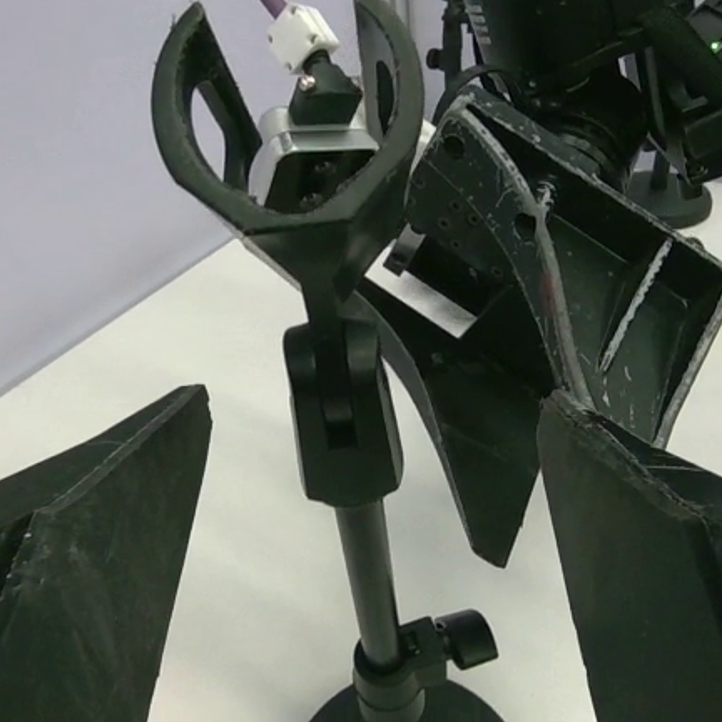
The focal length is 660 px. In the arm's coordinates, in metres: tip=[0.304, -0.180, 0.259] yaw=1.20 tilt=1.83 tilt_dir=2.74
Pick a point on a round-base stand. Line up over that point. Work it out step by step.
Round-base stand: pixel (458, 697)
Going straight down, the gripper lands at: (411, 637)
Error right in the image ≈ 0.011 m
Error up in the image ≈ 0.043 m, ignoring height (the point only appears below the landing spot because of the viewpoint)
Image right, in the arm's axes = (cos(yaw), sin(yaw)) = (cos(1.20), sin(1.20)) = (0.362, 0.932)
Image up, in the arm's axes = (-sin(yaw), cos(yaw)) = (-0.932, 0.362)
Move = error right × image right + error up × image up = 0.011 × (0.362, 0.932) + 0.043 × (-0.932, 0.362) = (-0.036, 0.026) m
Target = tip + move = (0.304, -0.180) + (-0.036, 0.026) = (0.268, -0.154) m
Length of the move = √((-0.036)² + 0.026²) = 0.044 m
Lined up before moving (within 0.02 m)? 0.044 ≥ 0.02, so no
